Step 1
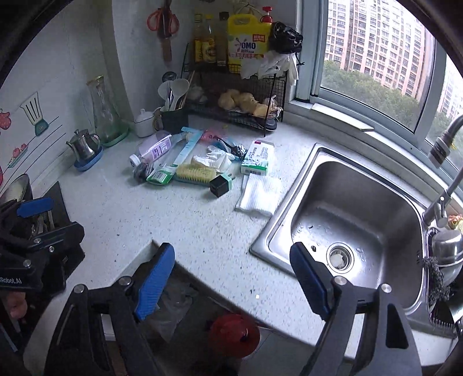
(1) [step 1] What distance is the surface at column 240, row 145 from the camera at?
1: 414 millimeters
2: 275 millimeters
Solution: 1
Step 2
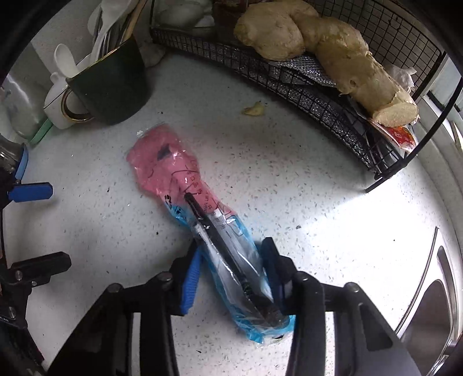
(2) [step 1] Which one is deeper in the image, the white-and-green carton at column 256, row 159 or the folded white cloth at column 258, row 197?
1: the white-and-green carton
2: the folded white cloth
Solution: 1
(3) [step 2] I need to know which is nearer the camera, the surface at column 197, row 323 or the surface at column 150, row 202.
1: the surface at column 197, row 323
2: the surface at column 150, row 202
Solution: 1
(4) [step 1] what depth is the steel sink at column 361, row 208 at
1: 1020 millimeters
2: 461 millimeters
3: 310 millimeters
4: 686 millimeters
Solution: 2
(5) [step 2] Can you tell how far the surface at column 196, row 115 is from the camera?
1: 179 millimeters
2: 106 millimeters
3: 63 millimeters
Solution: 1
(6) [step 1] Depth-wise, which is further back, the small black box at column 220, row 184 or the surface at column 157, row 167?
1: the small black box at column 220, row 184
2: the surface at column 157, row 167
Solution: 2
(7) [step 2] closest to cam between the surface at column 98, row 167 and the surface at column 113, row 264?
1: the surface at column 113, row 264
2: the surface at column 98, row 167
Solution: 1
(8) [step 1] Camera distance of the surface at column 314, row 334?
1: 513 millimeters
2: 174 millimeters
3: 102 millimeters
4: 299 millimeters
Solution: 2
